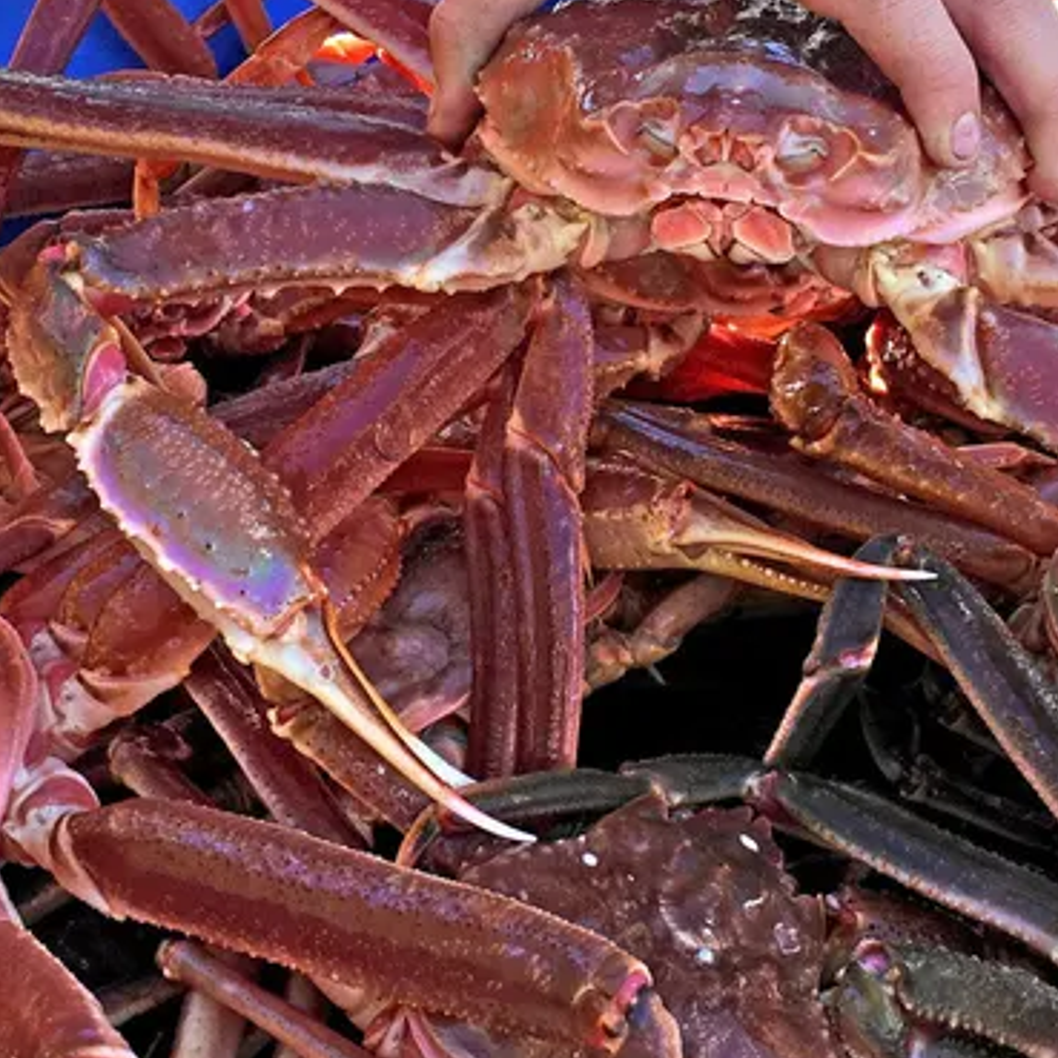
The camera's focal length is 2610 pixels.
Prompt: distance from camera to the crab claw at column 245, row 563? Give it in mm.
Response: 530 millimetres

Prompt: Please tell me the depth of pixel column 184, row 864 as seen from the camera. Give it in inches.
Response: 21.6 inches

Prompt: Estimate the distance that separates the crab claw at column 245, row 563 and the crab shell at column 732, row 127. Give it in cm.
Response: 13.6 centimetres

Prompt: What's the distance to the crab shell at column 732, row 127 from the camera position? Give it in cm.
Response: 54.9 centimetres

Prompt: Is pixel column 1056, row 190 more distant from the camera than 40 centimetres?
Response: Yes

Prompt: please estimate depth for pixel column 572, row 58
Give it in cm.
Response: 56.5 centimetres

